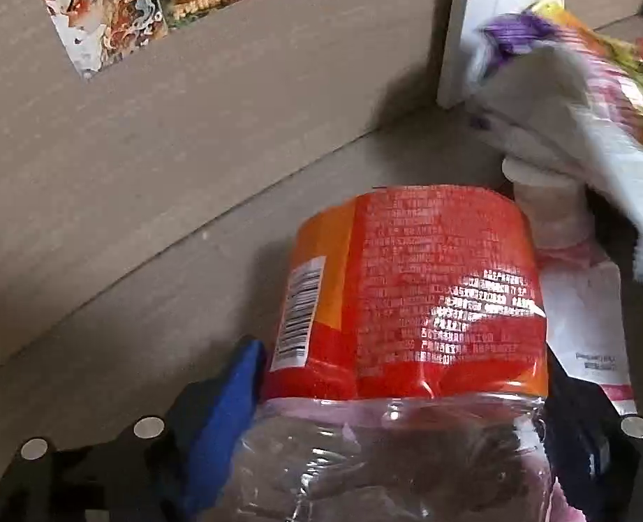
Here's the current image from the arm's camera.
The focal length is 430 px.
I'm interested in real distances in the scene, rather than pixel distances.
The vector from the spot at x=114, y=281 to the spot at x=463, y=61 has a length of 0.168m.
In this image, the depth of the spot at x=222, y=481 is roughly 0.080m.
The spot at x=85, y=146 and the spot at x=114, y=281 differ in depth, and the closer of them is the spot at x=85, y=146.
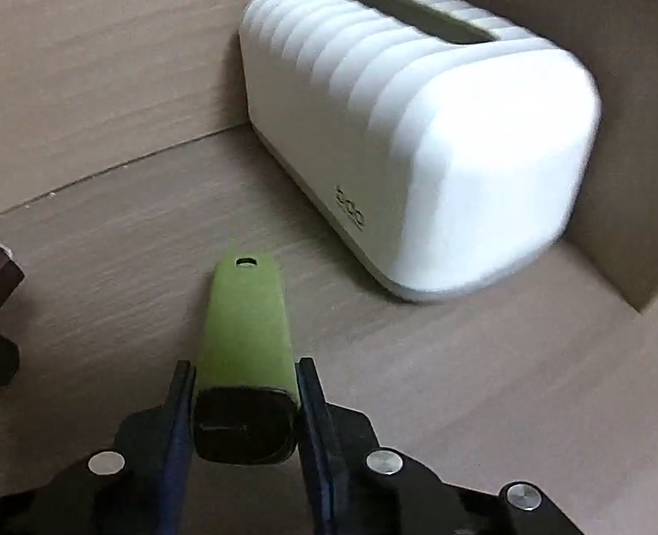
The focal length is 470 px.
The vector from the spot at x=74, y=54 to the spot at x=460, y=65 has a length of 0.189m.
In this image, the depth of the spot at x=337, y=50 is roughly 0.164m.
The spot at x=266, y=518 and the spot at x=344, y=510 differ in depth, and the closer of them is the spot at x=344, y=510.
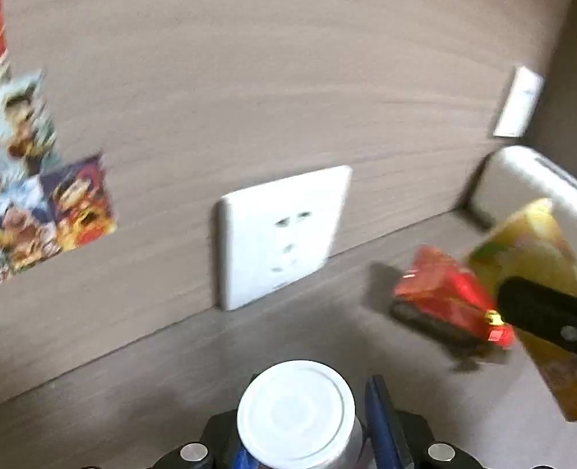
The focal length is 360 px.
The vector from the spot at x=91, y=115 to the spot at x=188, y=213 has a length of 0.072m.
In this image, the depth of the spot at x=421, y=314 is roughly 0.238m.
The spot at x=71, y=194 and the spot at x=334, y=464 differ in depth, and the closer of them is the spot at x=334, y=464.
